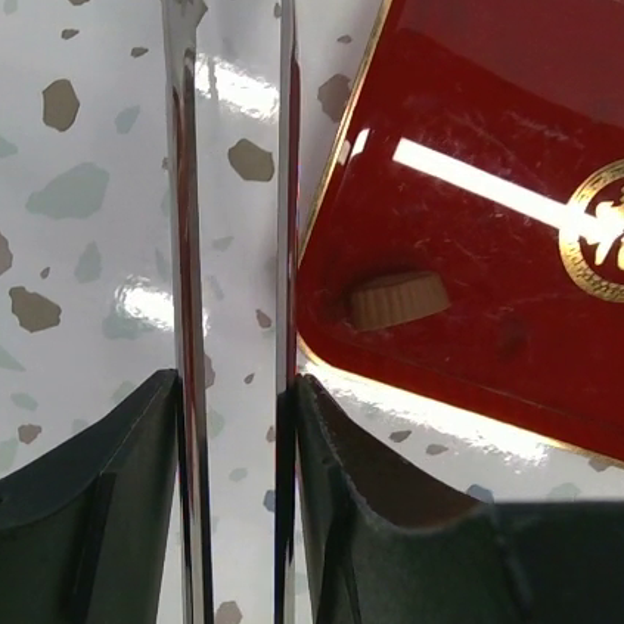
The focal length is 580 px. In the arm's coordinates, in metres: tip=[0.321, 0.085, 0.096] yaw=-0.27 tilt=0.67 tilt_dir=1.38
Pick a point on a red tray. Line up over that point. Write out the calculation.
Red tray: pixel (531, 154)
Spot straight below the gripper: (256, 313)
Error right in the image ≈ 0.102 m
Error up in the image ≈ 0.063 m
Image right, in the arm's axes = (cos(yaw), sin(yaw)) = (cos(-0.27), sin(-0.27)) = (0.964, -0.267)
Image up, in the arm's axes = (-sin(yaw), cos(yaw)) = (0.267, 0.964)
Move = error right · image right + error up · image up = 0.102 · (0.964, -0.267) + 0.063 · (0.267, 0.964) = (0.115, 0.033) m
Goal = tip + move = (0.321, 0.085) + (0.115, 0.033) = (0.436, 0.118) m
Length of the move = √(0.115² + 0.033²) = 0.120 m
Lined up to begin with (within 0.02 m)? 0.120 ≥ 0.02, so no
